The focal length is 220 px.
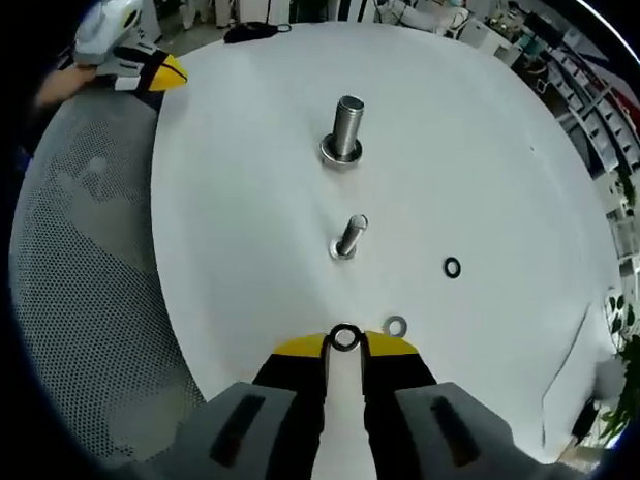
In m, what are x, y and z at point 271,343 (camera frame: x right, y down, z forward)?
(-0.037, 0.076, 0.145)

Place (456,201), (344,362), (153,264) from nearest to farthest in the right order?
(344,362)
(153,264)
(456,201)

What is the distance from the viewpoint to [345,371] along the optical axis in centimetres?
14.1

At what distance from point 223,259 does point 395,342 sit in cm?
13.6

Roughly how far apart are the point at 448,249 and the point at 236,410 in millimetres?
193

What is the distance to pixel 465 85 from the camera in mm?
270

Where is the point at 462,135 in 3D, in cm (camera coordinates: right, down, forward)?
(18.6, -14.0, 21.9)

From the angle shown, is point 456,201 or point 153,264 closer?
point 153,264

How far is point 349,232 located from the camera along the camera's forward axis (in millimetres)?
119

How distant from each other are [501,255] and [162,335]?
34.8cm

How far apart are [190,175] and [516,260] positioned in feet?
1.18

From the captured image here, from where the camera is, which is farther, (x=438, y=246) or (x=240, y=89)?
(x=240, y=89)

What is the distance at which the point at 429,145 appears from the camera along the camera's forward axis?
0.21 m

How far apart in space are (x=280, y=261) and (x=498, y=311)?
0.22 meters

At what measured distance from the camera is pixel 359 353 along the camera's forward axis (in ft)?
0.48

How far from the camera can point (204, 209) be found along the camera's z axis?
172mm

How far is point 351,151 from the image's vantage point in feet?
0.56

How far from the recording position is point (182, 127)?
20.0 cm

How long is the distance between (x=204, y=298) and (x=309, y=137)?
6.85 inches

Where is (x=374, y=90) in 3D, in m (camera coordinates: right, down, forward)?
(0.068, -0.195, 0.229)

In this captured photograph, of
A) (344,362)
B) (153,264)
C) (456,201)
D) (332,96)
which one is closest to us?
(344,362)

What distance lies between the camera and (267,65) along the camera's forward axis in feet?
0.79

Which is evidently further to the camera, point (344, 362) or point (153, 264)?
point (153, 264)
